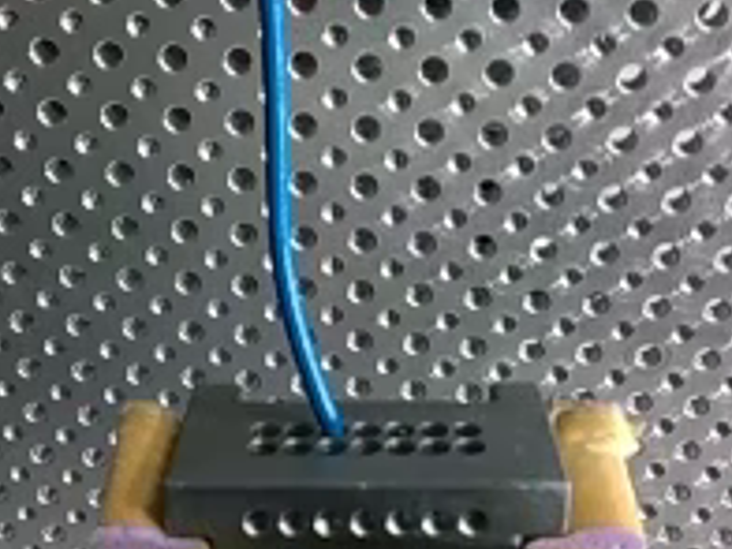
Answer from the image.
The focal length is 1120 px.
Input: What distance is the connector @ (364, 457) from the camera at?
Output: 11.4 cm
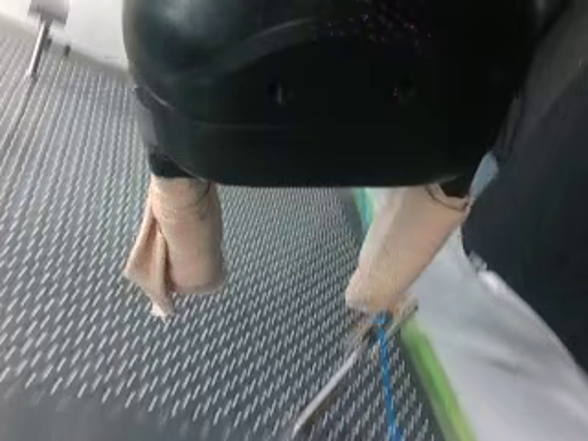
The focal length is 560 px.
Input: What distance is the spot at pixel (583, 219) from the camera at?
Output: 101.7 cm
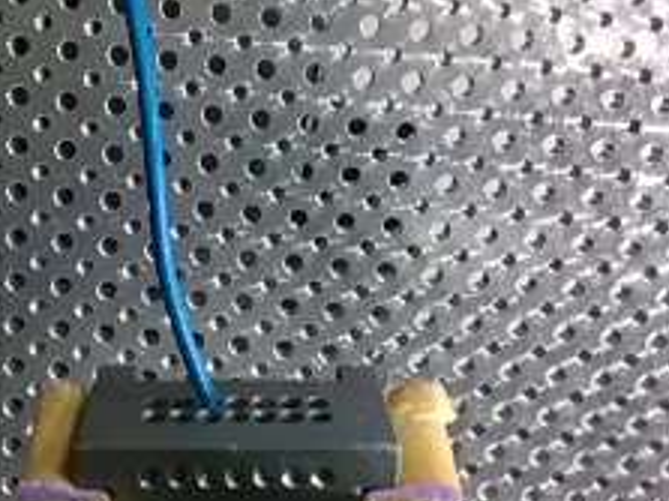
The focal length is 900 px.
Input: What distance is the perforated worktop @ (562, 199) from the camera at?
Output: 39.1 cm
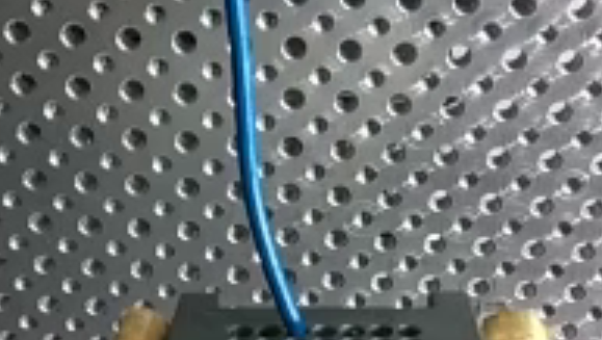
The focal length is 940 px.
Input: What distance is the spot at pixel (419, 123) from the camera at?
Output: 35.3 cm
